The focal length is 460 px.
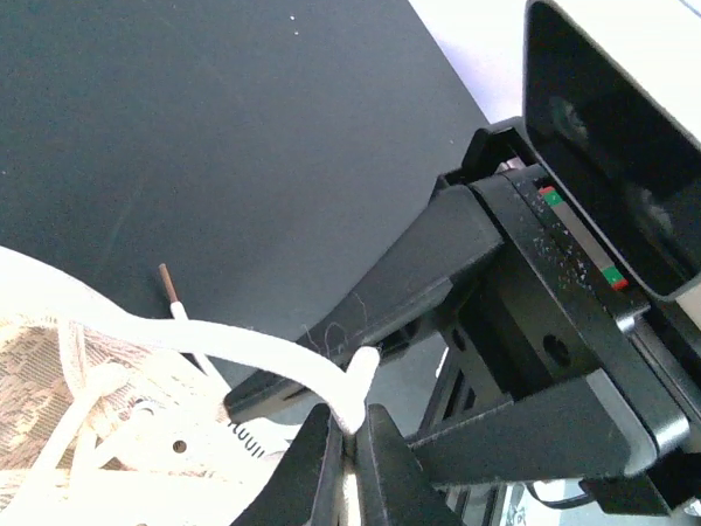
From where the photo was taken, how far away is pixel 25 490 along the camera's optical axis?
0.380ft

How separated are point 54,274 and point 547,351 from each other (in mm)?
142

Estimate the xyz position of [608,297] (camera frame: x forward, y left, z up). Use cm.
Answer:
(10.0, -5.6, -0.7)

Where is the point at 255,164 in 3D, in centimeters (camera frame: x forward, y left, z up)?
(28.0, 5.8, 6.0)

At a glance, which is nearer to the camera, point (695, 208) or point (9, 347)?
point (695, 208)

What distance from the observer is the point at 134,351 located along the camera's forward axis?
0.147m

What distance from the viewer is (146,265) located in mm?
212

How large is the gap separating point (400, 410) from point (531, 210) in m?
0.217

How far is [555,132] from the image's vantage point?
9.1cm

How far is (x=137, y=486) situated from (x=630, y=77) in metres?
0.150

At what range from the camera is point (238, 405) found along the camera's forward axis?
0.361 ft

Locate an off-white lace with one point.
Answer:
(238, 339)

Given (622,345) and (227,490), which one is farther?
(227,490)

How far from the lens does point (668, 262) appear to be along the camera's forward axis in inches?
3.13

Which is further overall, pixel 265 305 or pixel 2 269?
pixel 265 305

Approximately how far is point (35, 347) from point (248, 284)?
0.118 metres

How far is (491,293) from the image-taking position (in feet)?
0.419

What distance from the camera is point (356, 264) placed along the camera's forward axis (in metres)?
0.314
